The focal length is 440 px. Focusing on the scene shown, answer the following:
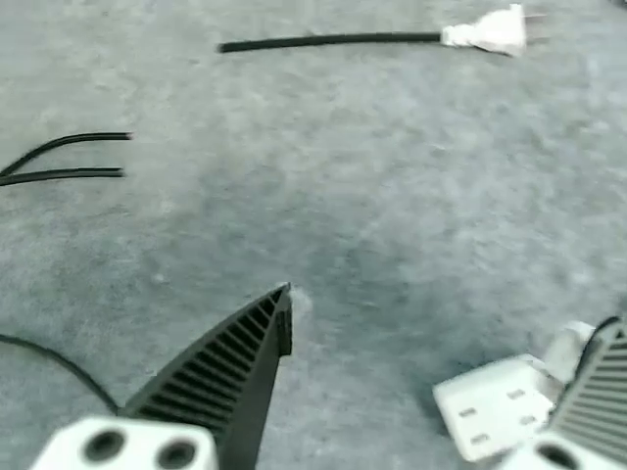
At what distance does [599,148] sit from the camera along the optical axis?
0.717 feet

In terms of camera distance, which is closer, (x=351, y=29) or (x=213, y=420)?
(x=213, y=420)

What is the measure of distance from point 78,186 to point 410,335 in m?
0.204

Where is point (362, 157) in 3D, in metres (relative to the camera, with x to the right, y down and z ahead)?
(0.027, -0.042, 0.236)

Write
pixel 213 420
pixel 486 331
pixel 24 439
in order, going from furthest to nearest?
pixel 24 439 > pixel 486 331 > pixel 213 420

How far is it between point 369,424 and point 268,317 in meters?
0.124

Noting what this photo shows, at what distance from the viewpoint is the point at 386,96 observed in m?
0.241

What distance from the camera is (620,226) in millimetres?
211

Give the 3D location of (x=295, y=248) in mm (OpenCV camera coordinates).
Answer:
(-9, 6, 232)

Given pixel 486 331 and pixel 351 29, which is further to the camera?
pixel 351 29

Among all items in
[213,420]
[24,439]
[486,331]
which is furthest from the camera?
[24,439]

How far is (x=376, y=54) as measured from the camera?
0.811ft

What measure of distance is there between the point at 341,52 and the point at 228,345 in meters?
0.199

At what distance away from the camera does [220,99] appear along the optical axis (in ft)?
0.840

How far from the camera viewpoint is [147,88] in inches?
10.44

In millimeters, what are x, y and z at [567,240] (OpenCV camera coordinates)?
(122, 2, 213)

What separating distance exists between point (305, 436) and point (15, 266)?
7.46 inches

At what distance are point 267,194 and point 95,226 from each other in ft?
0.332

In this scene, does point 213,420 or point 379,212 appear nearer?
point 213,420

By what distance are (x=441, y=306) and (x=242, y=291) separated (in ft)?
0.331

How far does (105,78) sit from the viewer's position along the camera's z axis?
0.889 ft

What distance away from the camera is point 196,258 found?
0.239 metres

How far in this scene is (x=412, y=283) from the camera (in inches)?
8.66
